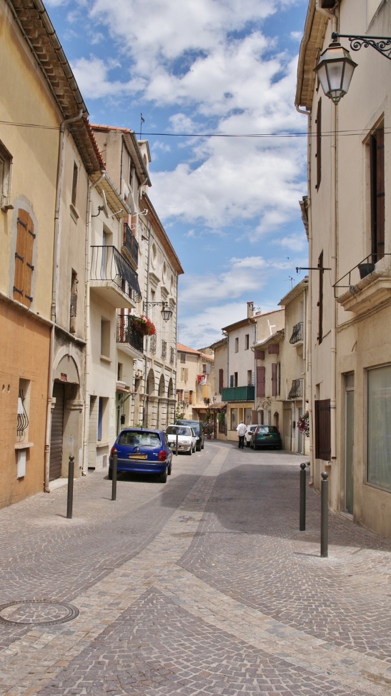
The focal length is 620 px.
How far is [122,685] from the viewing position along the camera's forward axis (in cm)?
387

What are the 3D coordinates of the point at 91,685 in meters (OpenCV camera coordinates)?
(-0.65, 2.10, 3.87)

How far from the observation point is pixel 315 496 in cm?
1381

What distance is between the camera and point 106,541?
8227mm

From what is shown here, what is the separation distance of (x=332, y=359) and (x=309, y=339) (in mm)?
6285

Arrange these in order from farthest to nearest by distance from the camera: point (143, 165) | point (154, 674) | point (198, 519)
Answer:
1. point (143, 165)
2. point (198, 519)
3. point (154, 674)

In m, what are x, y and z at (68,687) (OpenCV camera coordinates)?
(-0.79, 2.09, 3.84)

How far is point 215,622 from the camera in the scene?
16.8 ft

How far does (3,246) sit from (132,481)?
7.98 meters

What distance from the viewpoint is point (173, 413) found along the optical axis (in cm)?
4153

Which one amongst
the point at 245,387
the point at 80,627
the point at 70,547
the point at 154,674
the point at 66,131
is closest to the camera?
the point at 154,674

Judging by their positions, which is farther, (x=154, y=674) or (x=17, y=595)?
(x=17, y=595)

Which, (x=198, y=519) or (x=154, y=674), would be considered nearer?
(x=154, y=674)

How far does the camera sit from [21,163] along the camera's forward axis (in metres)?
11.3

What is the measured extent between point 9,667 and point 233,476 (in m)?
15.5

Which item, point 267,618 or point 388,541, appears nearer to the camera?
point 267,618

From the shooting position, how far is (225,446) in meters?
40.5

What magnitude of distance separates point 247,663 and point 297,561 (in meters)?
3.19

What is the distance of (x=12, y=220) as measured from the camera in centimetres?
1089

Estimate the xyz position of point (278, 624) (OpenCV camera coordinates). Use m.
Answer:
(0.68, 2.27, 5.11)

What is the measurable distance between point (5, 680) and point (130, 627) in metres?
1.24

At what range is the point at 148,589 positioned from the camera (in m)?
6.09

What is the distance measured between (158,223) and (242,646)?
28.9 meters
